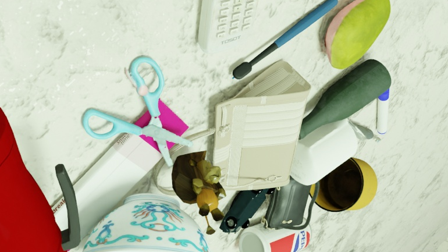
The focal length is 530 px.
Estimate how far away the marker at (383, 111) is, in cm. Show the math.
Edge pixels: (384, 92), (381, 134)
Physical size across the view ≈ 7.6 cm
Apparent size = √((384 − 381)² + (134 − 92)²) = 42 px
Depth = focal length × physical size / apparent size = 530 × 7.6 / 42 = 95.9 cm
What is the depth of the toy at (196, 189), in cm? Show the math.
Edge pixels: (177, 156), (223, 216)
Physical size across the view ≈ 8.4 cm
Apparent size = √((223 − 177)² + (216 − 156)²) = 76 px
Depth = focal length × physical size / apparent size = 530 × 8.4 / 76 = 58.6 cm
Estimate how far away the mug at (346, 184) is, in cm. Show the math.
Edge pixels: (319, 184), (377, 184)
Physical size across the view ≈ 10.2 cm
Apparent size = 377 − 319 = 58 px
Depth = focal length × physical size / apparent size = 530 × 10.2 / 58 = 93.2 cm
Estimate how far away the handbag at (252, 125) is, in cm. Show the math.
Edge pixels: (278, 60), (247, 190)
Physical size across the view ≈ 16.8 cm
Apparent size = √((278 − 247)² + (190 − 60)²) = 134 px
Depth = focal length × physical size / apparent size = 530 × 16.8 / 134 = 66.4 cm
